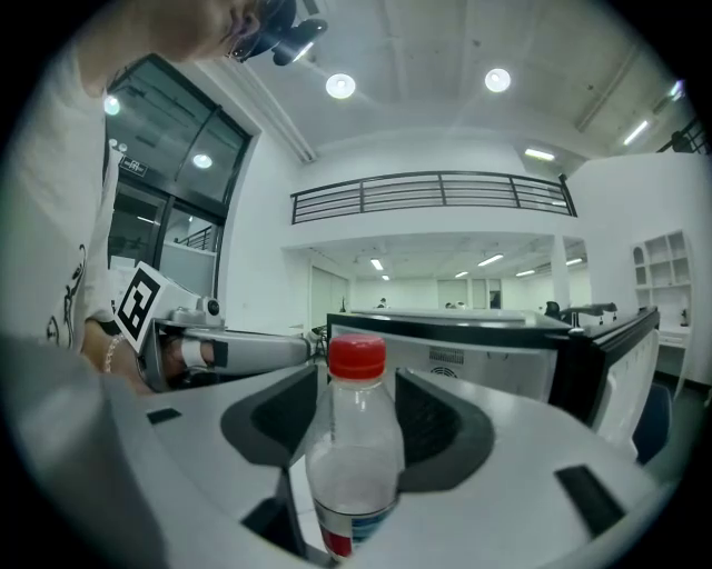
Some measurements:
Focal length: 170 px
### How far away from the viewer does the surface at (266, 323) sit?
Roughly 2.84 m.

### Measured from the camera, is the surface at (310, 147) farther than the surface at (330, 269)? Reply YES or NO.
NO.

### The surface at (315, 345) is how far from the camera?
Roughly 4.19 m.

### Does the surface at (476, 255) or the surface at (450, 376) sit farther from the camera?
The surface at (476, 255).

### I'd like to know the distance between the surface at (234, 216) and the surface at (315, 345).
Roughly 3.44 m.

